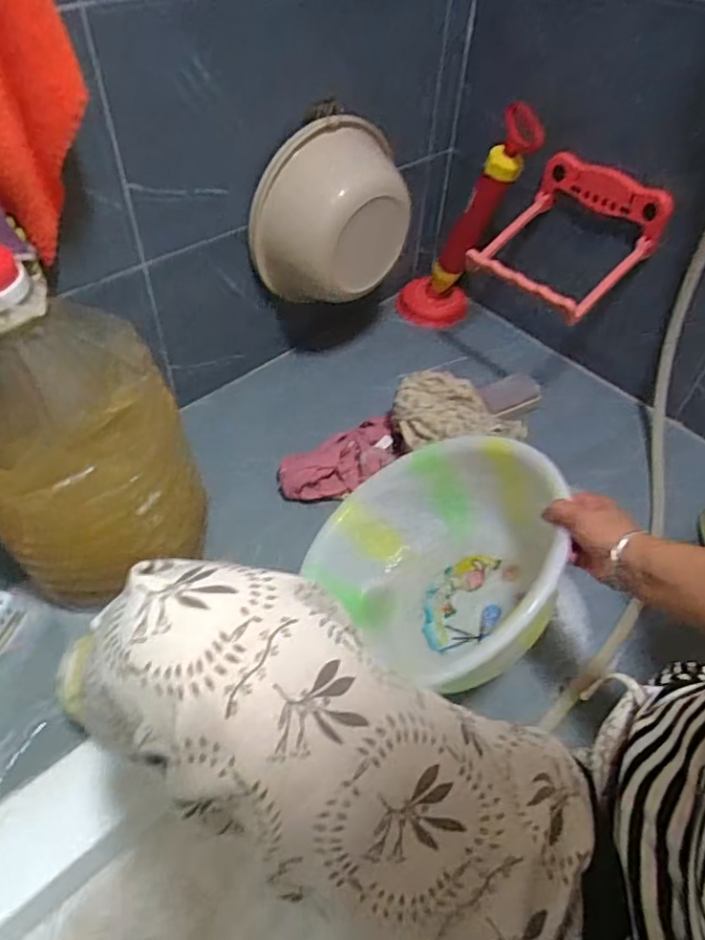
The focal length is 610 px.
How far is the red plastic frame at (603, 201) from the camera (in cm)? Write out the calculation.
Endpoints: (467, 262), (672, 199)
Actual span ≈ 35.6 cm
Apparent span = √((672 − 467)² + (262 − 199)²) = 214 px
Depth = focal length × actual span / apparent span = 610 × 35.6 / 214 = 101.5 cm
